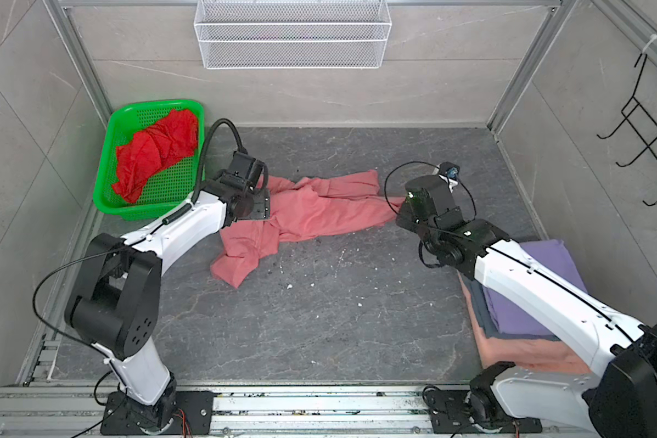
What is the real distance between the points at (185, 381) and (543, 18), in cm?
116.9
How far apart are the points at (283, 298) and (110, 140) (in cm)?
62.7
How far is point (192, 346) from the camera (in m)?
0.833
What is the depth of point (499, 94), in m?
1.183
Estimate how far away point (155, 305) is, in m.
0.498
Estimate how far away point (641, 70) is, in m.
0.751
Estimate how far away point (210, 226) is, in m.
0.627
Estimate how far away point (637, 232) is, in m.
0.791
